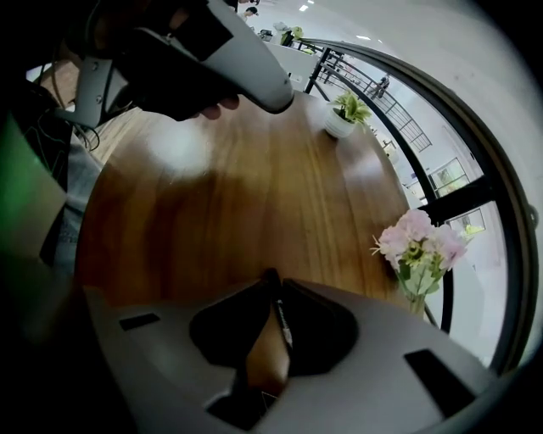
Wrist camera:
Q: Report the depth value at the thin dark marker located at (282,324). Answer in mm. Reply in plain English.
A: 99 millimetres from the camera.
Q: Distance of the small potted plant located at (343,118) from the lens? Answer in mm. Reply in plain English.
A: 182 millimetres, roughly.
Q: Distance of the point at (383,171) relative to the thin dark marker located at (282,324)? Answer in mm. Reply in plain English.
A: roughly 348 millimetres
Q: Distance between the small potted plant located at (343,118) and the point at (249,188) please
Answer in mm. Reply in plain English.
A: About 215 millimetres.
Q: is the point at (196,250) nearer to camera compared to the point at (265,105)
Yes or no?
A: No.
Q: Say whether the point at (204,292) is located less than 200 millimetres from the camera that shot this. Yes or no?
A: Yes.
